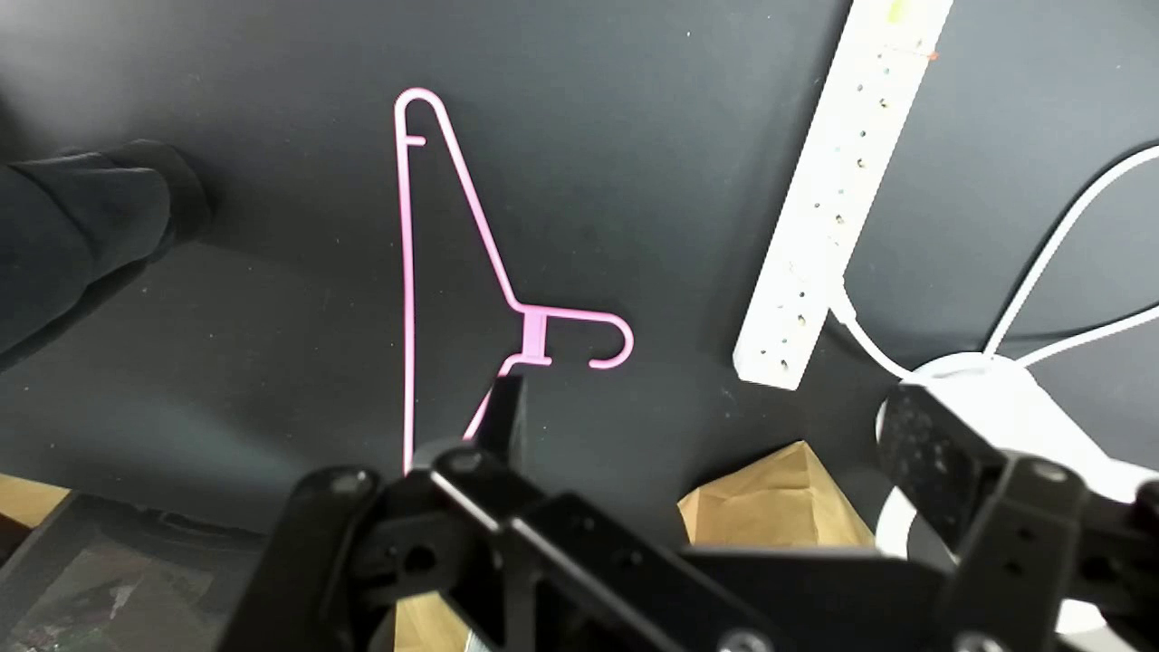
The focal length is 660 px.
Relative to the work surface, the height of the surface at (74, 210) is nineteen centimetres.
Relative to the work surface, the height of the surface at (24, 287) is twenty-four centimetres.
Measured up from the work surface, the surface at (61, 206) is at twenty centimetres.
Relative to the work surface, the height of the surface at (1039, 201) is zero centimetres.
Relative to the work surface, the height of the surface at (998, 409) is eight centimetres.
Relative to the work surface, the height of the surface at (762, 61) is zero centimetres.
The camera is fifty-two centimetres above the work surface.
